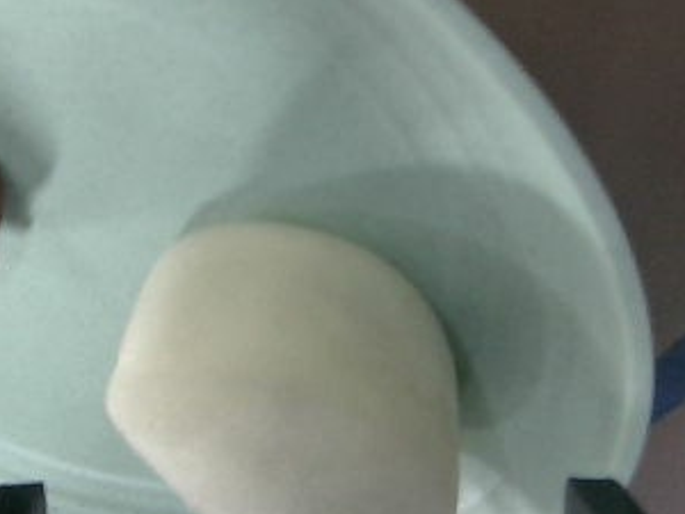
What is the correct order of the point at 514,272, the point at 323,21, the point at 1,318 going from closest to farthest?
the point at 323,21 → the point at 514,272 → the point at 1,318

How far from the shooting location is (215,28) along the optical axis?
0.488ft

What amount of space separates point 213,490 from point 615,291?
0.210ft

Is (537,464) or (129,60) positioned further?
(537,464)

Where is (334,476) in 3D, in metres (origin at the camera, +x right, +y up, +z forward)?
(-0.001, -0.031, 0.156)

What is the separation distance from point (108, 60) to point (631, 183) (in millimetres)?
80

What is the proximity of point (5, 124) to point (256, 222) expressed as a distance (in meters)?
0.045

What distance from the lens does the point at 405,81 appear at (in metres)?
0.147

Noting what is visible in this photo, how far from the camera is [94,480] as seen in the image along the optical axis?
23.6 centimetres

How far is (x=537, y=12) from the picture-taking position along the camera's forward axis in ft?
0.465

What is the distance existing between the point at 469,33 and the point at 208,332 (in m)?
0.062

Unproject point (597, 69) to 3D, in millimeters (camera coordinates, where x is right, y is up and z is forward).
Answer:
(34, 26, 146)

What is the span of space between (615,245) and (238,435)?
5.8 cm

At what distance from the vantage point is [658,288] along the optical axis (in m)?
0.174

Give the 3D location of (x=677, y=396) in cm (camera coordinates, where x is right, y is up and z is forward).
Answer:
(5.6, -2.3, 19.1)

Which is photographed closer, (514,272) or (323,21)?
(323,21)

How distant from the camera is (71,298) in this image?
198 millimetres

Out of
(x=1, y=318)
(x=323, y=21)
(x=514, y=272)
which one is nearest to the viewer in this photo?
(x=323, y=21)

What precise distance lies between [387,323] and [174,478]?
3.9 cm

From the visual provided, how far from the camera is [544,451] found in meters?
0.178

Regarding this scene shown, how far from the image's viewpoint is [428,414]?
0.164 m

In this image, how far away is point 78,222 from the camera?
18.3 centimetres

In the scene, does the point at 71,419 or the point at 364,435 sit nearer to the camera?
the point at 364,435
